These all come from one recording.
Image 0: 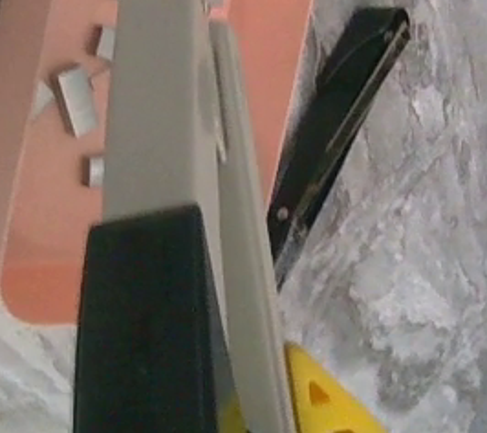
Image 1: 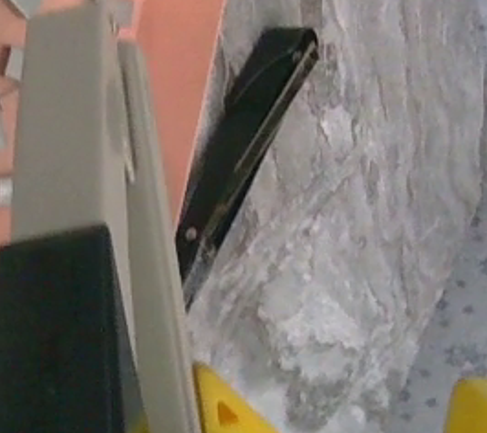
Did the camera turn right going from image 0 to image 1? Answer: Yes.
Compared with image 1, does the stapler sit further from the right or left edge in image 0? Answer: Left.
